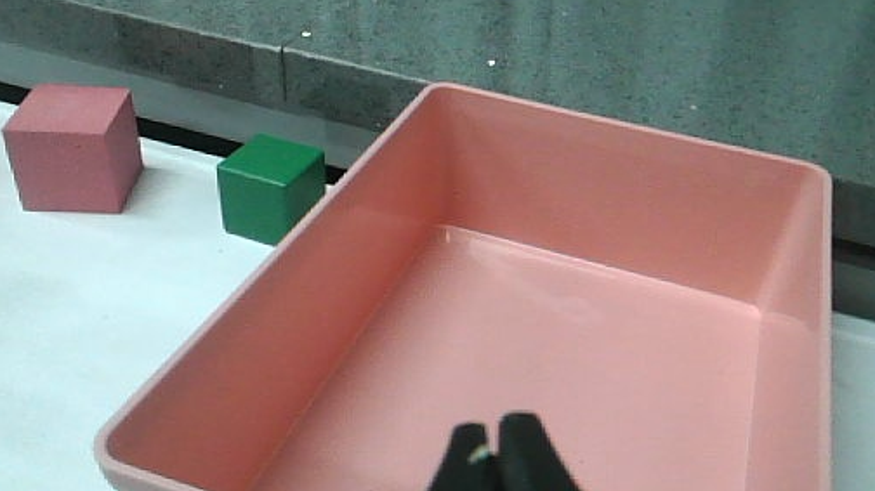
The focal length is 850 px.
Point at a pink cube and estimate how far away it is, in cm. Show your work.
Pixel: (72, 141)
Opposite edges: (70, 211), (75, 86)
Size in the image = √((75 − 70)² + (211 − 86)²) = 125 px
Real size ≈ 8.1 cm
Depth = focal length × real size ÷ size in the image = 850 × 8.1 ÷ 125 = 55.1 cm
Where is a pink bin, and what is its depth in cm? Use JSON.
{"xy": [617, 280], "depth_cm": 54.0}
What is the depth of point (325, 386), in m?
0.438
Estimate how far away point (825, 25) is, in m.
0.697
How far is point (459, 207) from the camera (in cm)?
55.6
